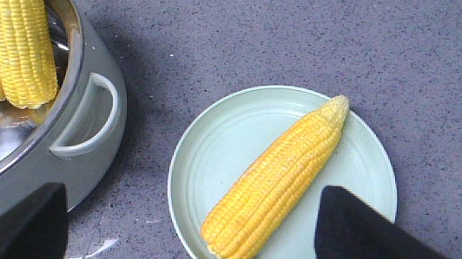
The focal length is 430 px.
> does the tool need to go right to center on the green plate seen at 204,175
Options: No | Yes
Yes
> 100 millimeters forward along the gripper axis — would that still leave it short of the green plate seen at 204,175?
Options: No | Yes
Yes
